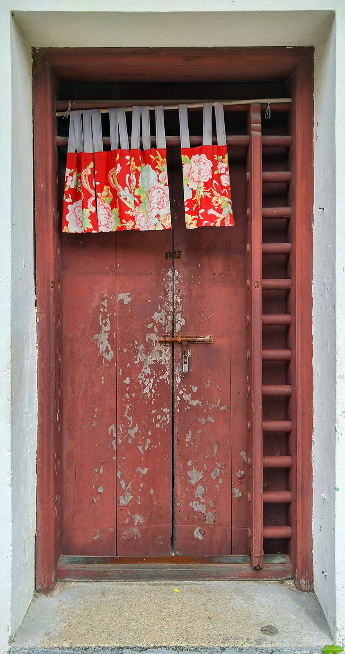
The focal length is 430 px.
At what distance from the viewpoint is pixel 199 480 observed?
8.25ft

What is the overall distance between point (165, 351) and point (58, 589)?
142 centimetres

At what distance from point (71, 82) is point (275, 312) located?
5.89 feet

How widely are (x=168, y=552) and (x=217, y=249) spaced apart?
1.80m

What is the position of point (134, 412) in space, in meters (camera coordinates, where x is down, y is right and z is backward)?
(0.50, -0.23, -2.52)

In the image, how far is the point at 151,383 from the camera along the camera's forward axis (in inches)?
99.7

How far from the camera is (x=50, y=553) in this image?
2299 millimetres

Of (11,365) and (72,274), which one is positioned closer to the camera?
(11,365)

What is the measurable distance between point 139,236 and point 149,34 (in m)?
1.00

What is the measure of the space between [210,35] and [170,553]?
9.22ft

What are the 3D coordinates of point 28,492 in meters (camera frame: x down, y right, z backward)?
(0.86, -0.75, -2.22)

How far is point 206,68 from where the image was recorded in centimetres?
233

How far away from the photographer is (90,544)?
2.50 metres

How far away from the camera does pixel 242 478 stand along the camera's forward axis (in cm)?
252

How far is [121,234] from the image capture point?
2.54m

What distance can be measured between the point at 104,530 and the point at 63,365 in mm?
997

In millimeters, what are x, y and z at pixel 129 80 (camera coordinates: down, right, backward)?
(-1415, -248, -2453)

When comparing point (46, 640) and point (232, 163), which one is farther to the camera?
point (232, 163)

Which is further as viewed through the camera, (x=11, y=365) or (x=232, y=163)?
(x=232, y=163)

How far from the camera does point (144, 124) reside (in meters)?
2.35

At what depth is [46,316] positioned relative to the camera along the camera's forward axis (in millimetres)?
2330
